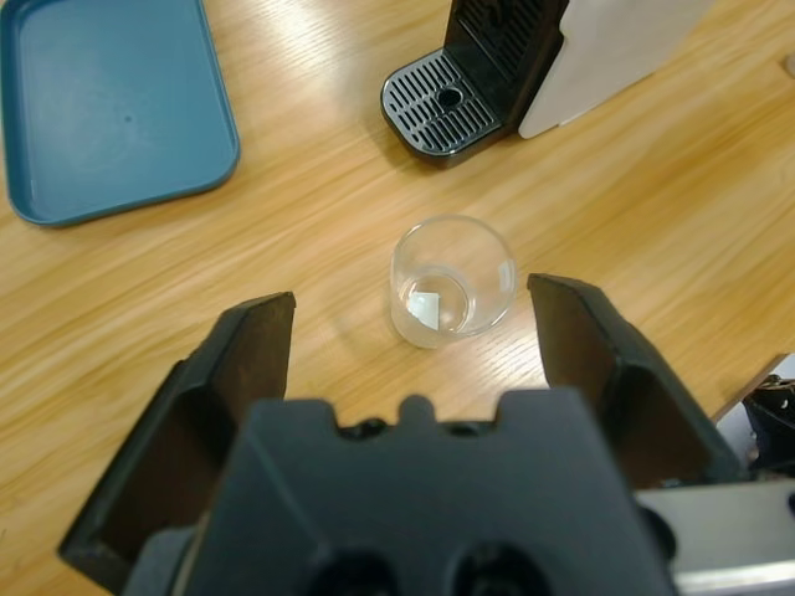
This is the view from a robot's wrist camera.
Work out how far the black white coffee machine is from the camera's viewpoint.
25.8cm
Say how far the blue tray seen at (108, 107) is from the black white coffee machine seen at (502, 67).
30.6cm
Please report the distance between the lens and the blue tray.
28.8cm
